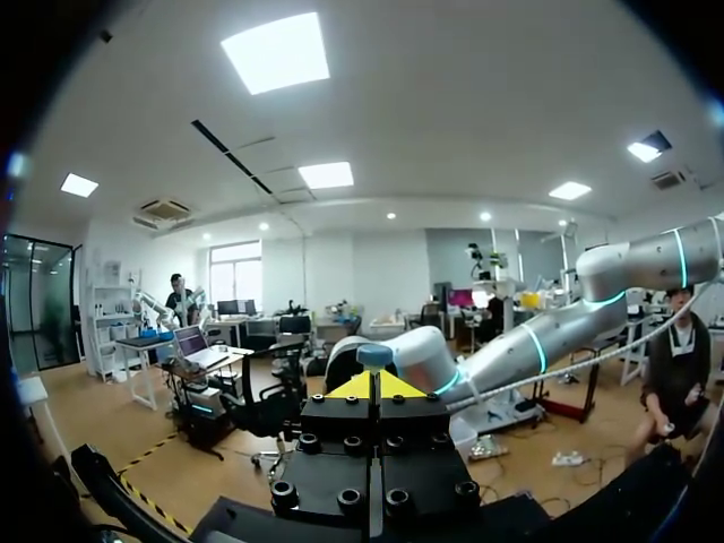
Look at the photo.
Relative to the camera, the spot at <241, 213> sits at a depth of 10.9 feet.
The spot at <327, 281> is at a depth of 15.9 feet.
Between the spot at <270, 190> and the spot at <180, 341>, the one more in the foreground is the spot at <180, 341>.
